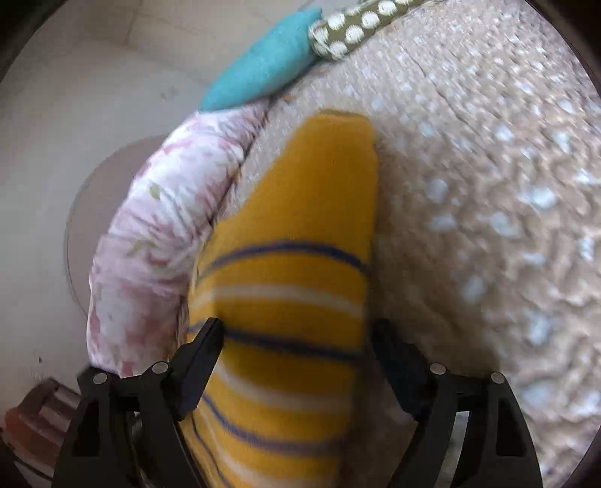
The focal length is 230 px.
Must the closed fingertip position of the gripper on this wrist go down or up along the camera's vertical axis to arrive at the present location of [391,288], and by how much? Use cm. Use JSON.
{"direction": "up", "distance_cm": 2.1}

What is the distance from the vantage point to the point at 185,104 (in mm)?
1387

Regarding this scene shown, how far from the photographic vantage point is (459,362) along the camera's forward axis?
0.228 ft

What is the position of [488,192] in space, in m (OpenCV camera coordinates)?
(0.094, -0.033, 0.081)

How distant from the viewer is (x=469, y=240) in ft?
0.28

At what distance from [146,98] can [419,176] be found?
1984mm

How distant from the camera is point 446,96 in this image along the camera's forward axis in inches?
4.64

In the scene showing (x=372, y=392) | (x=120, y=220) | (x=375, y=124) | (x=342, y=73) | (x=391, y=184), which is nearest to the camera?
(x=372, y=392)

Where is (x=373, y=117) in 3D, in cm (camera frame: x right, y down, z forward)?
(7.6, -13.9, 18.7)

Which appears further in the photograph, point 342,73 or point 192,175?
point 192,175

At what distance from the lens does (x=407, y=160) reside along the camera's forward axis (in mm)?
132

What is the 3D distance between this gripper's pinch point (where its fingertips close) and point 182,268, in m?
0.42

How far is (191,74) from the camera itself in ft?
4.68

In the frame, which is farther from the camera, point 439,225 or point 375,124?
point 375,124

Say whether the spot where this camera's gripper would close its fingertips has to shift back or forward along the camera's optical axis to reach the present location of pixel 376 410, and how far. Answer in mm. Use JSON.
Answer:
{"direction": "back", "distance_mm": 41}

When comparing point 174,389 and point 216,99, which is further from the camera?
point 216,99

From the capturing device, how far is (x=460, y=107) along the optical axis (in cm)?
10.5

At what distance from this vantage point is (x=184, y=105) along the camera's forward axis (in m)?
1.38

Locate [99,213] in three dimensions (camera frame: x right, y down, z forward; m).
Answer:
(-1.100, -0.255, 0.926)

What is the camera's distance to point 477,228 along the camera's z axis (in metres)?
0.08

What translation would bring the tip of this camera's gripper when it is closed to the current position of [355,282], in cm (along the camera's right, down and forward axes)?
(2.7, -2.6, -2.2)

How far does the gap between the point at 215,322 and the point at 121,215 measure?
18.87 inches

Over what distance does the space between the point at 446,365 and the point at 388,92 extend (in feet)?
0.81

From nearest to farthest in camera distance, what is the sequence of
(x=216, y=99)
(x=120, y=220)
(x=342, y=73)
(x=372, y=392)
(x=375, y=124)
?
1. (x=372, y=392)
2. (x=375, y=124)
3. (x=342, y=73)
4. (x=120, y=220)
5. (x=216, y=99)

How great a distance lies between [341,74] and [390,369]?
0.43 m

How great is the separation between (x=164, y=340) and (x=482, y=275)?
1.881ft

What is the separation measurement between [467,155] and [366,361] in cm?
12.7
